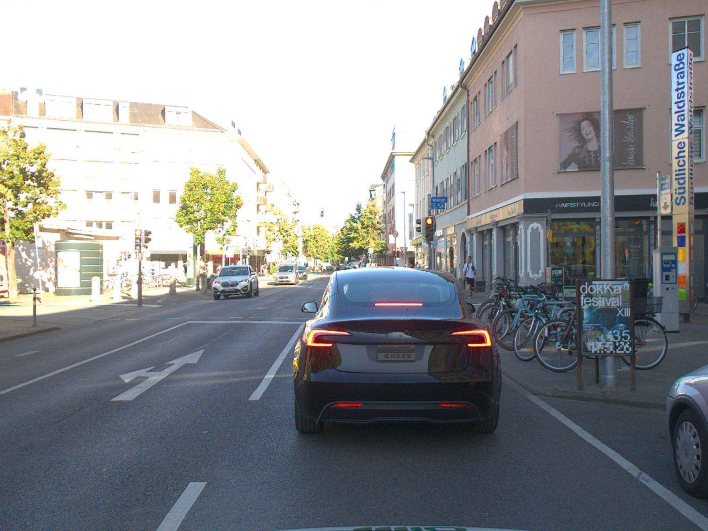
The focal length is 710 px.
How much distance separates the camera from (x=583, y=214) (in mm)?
26523

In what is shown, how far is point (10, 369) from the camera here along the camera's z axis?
1130cm

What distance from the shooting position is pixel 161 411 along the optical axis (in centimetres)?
742

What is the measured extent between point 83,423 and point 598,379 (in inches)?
240

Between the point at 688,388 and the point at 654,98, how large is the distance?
2336 cm

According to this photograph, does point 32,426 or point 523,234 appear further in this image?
point 523,234

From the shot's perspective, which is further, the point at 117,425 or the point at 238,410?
the point at 238,410

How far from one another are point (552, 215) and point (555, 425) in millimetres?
21309

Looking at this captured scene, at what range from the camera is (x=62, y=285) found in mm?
36462

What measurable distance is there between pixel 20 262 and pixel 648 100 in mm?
33209

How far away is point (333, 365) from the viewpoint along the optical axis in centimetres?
558

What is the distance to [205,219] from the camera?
4490 cm

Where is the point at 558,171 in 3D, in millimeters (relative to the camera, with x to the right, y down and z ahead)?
(7727, -3399, 26842)

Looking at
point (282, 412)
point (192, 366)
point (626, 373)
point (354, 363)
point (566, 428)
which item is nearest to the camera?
point (354, 363)

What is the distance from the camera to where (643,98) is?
1016 inches

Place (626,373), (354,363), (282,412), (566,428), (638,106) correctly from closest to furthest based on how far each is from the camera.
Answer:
(354,363) < (566,428) < (282,412) < (626,373) < (638,106)

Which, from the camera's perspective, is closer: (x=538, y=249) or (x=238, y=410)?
(x=238, y=410)

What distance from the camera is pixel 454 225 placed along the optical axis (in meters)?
44.8

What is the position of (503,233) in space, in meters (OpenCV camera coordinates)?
(6.77, -1.38, 32.25)

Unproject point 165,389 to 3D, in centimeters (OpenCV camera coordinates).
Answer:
(-232, 145, 887)

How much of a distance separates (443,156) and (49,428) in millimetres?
44706

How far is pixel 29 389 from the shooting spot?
30.3 feet

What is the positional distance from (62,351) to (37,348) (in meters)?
1.39
